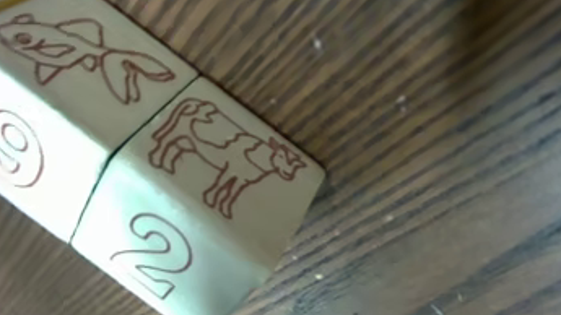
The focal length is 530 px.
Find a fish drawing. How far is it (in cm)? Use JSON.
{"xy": [64, 44], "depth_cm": 9.0}
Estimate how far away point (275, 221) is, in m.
0.090
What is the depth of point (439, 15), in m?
0.078
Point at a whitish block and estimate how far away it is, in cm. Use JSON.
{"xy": [59, 77], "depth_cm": 8.6}
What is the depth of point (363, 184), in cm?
10.1
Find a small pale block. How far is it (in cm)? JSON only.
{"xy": [207, 187], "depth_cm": 8.7}
